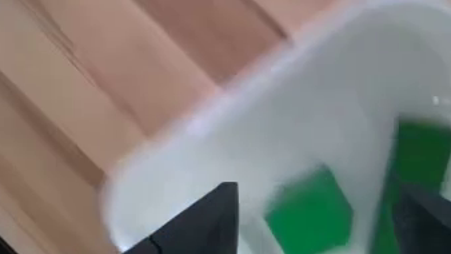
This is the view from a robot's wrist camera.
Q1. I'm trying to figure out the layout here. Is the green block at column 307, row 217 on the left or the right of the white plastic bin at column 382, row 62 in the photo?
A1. left

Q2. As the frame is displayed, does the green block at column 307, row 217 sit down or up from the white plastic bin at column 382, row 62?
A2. down

